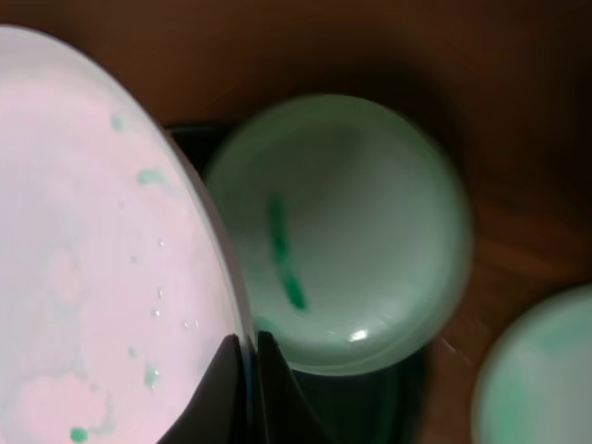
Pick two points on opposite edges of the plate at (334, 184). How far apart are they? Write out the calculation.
True span ≈ 21.0 cm
Opposite edges: (302, 97), (395, 362)
Span in pixels = √((395 - 302)² + (362 - 97)²) = 281 px
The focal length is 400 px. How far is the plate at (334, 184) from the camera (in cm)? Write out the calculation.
Distance from the camera = focal length · true span / span in pixels = 400 · 21.0 / 281 = 29.9 cm
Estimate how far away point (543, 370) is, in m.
0.241
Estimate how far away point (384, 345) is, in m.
0.273
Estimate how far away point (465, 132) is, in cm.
28.7
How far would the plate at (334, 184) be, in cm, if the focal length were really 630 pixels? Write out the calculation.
Distance from the camera = focal length · true span / span in pixels = 630 · 21.0 / 281 = 47.1 cm
